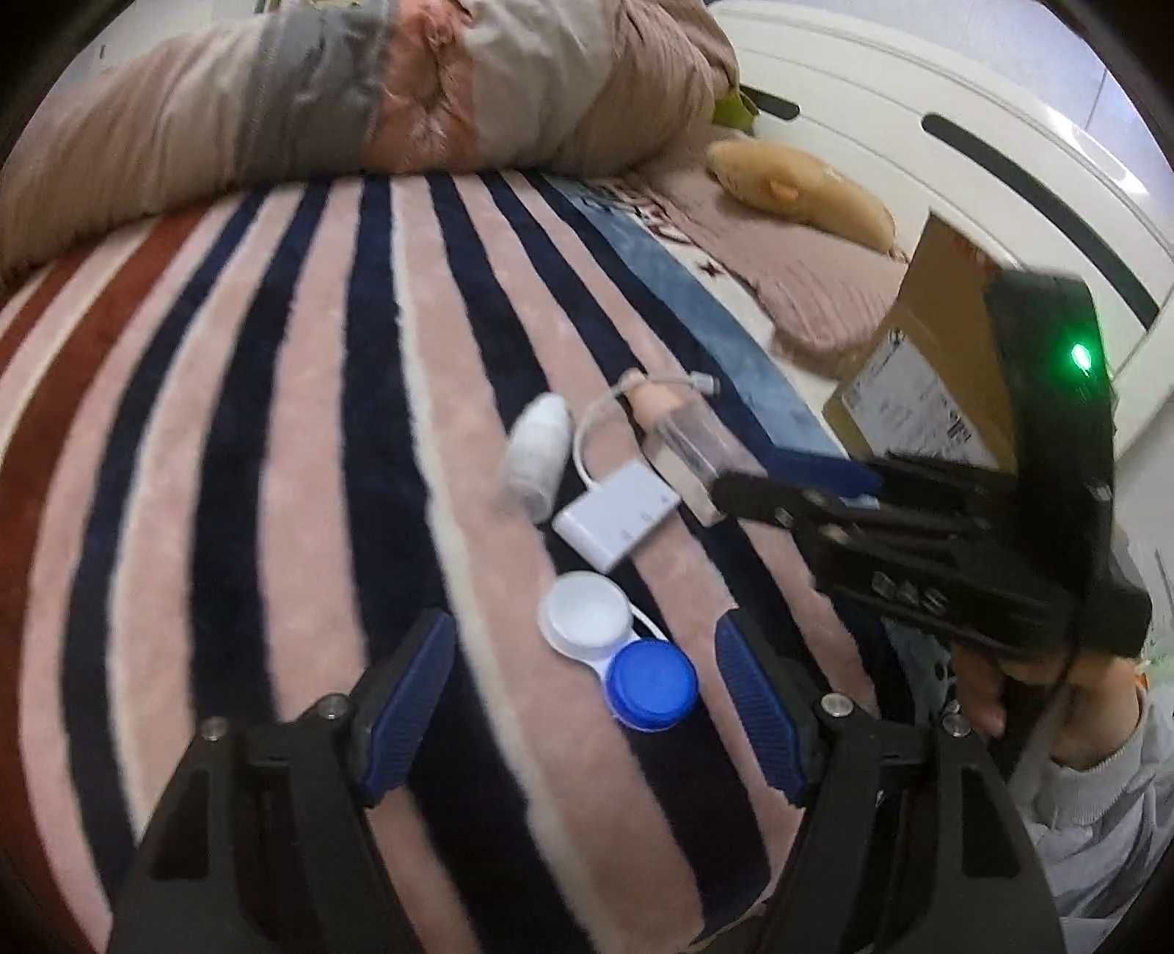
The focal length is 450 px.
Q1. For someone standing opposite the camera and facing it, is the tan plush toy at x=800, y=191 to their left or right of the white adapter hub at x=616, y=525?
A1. left

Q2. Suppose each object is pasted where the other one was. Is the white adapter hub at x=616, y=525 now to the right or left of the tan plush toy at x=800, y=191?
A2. right

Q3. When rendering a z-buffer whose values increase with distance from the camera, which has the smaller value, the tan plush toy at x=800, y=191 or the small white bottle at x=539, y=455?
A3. the small white bottle

